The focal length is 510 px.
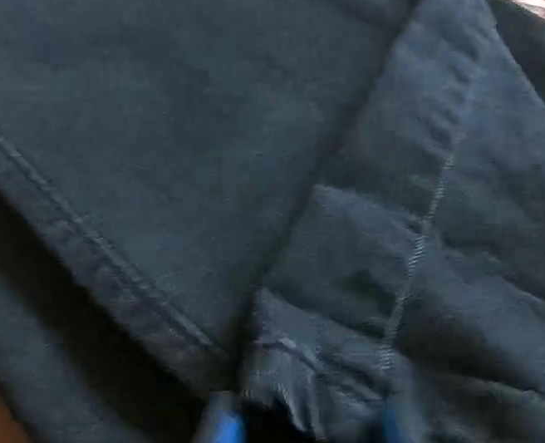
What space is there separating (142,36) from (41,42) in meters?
0.040

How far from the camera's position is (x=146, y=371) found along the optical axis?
0.412 ft

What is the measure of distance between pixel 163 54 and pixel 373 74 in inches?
2.89

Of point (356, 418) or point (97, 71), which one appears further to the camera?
point (97, 71)

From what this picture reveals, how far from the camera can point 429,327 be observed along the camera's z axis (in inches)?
4.95

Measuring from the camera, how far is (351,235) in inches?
5.36

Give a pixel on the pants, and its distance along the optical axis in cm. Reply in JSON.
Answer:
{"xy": [167, 117], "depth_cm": 16.1}

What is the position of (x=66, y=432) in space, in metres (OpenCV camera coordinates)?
(-0.053, 0.052, 0.117)

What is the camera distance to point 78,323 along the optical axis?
0.129 metres

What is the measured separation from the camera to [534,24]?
192 mm

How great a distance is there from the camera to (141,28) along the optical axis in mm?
182

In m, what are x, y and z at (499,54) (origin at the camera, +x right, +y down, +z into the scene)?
(0.085, -0.066, 0.179)

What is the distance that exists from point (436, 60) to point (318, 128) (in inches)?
2.10

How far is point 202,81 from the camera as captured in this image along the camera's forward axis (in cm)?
16.9

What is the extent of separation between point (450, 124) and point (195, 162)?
8.0cm

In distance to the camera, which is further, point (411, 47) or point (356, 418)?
point (411, 47)

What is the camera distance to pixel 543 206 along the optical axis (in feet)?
0.479
